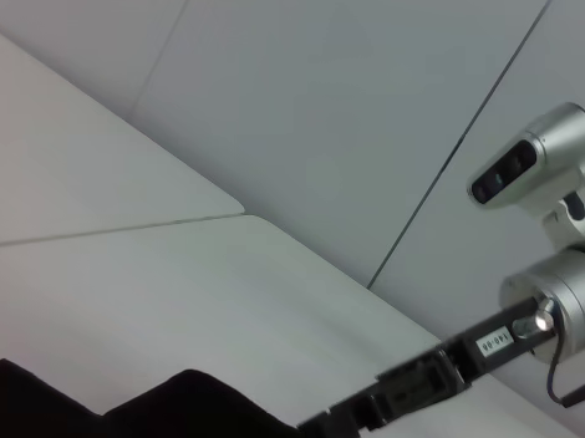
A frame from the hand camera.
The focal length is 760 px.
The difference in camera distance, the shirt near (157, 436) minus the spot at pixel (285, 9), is -49 centimetres.
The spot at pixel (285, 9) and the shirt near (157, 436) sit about 62 centimetres from each other.
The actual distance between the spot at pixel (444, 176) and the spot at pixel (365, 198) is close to 10 centimetres.
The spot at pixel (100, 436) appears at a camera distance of 38 centimetres.
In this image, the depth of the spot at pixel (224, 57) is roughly 93 centimetres.
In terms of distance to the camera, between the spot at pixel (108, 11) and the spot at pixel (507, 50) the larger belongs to the spot at pixel (108, 11).
